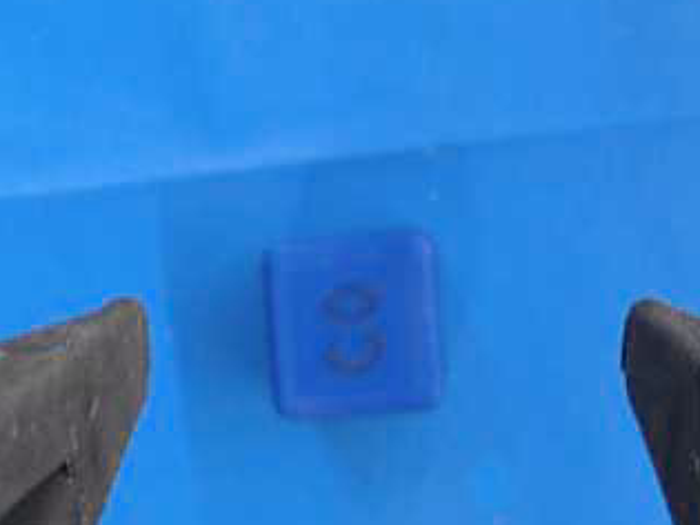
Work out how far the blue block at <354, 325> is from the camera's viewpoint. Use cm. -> 32.9 centimeters
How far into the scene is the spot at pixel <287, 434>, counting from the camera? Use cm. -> 36.8 centimeters
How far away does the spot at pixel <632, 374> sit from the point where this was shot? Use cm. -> 16.3 centimeters
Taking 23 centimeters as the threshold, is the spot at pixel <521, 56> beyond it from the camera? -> yep
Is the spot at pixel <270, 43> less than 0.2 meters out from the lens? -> nope
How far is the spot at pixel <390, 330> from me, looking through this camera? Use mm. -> 328 millimeters
